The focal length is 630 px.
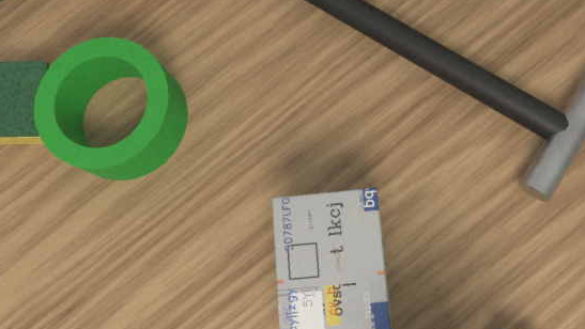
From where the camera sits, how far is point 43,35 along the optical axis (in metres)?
0.586

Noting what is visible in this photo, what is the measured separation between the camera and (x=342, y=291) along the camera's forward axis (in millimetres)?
417

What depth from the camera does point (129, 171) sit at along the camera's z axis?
1.703 ft

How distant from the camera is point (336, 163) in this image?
1.694 ft

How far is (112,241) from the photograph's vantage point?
0.533 m

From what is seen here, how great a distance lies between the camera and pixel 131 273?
1.720 feet

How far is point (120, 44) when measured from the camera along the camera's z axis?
1.696 feet

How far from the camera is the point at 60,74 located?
51.9 cm
